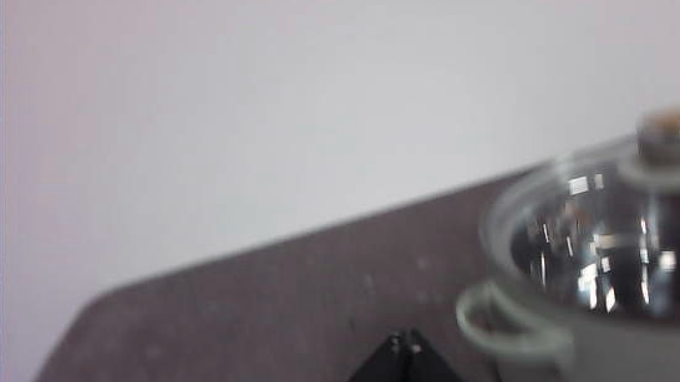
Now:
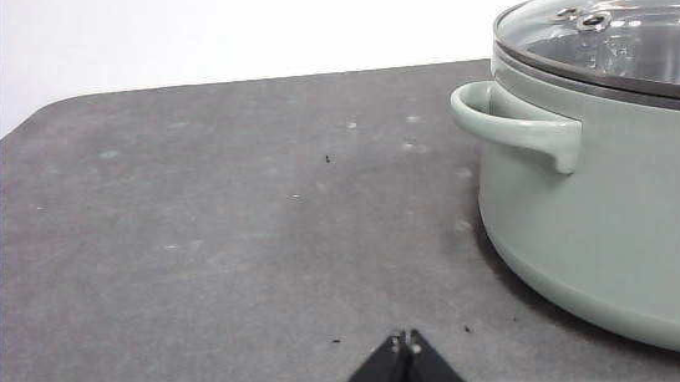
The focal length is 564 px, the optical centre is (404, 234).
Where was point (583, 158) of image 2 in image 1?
[578, 362]
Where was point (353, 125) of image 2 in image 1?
[368, 280]
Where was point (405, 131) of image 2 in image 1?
[418, 280]
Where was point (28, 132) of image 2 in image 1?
[75, 336]
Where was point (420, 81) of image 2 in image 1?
[423, 220]
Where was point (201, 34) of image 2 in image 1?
[219, 212]
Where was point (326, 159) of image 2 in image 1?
[349, 325]
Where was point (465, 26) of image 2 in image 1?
[454, 158]
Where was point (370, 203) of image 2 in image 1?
hidden
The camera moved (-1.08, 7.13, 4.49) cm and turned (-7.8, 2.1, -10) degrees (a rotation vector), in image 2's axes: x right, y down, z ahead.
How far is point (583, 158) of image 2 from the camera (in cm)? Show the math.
In image 1: (578, 362)
Lens distortion: small
Without the rotation = (578, 362) rotated by (7.8, -2.1, 10) degrees = (534, 308)
Disparity in y = 308 - 158 = 150 px
Pixels from centre = 308 - 234 = 74 px
Depth = (focal length * move down - pixels from centre * move ahead) / disparity = (564 * 7.13 - 74 * 4.49) / 150 = (4021.32 - 332.26) / 150 = 3689.06 / 150 = 24.6 cm
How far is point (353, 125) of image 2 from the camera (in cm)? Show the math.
In image 1: (368, 280)
Lens distortion: small
Without the rotation = (368, 280) rotated by (7.8, -2.1, 10) degrees = (347, 195)
Disparity in y = 195 - 125 = 70 px
Pixels from centre = 195 - 234 = -39 px
Depth = (focal length * move down - pixels from centre * move ahead) / disparity = (564 * 7.13 - (-39) * 4.49) / 70 = (4021.32 - (-175.11)) / 70 = 4196.43 / 70 = 59.9 cm
